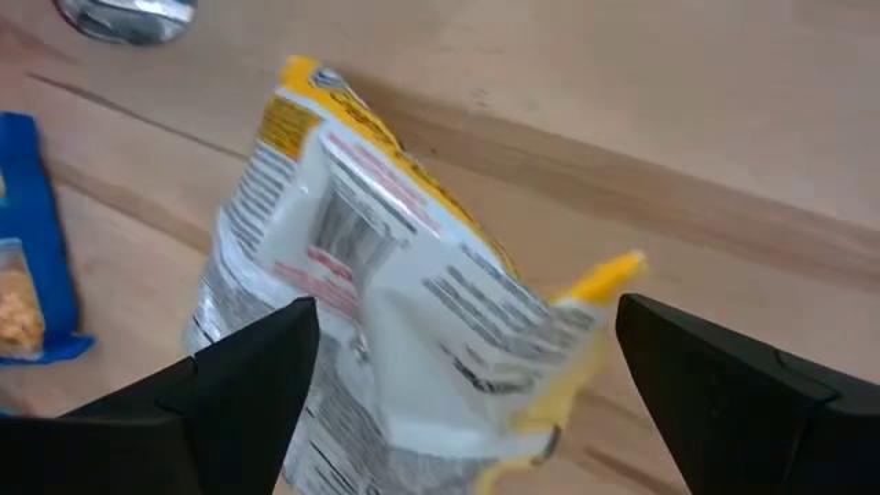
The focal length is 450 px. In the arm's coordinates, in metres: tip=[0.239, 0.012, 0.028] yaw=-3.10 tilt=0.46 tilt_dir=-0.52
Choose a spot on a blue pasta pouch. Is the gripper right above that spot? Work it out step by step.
Blue pasta pouch: pixel (41, 341)
Where the gripper would land: (482, 321)
Offset right in the image: about -0.207 m
Offset up in the image: about -0.036 m
Image right, in the arm's axes = (cos(yaw), sin(yaw)) = (cos(-3.10), sin(-3.10)) = (-0.999, -0.042)
Image up, in the arm's axes = (-sin(yaw), cos(yaw)) = (0.042, -0.999)
Move = offset right * image right + offset up * image up = -0.207 * (-0.999, -0.042) + (-0.036) * (0.042, -0.999) = (0.205, 0.045) m
Target = tip + move = (0.239, 0.012) + (0.205, 0.045) = (0.444, 0.057) m
Distance to move = sqrt(0.205^2 + 0.045^2) = 0.210 m
Lined up (within 0.02 m)? 0.210 >= 0.02, so no
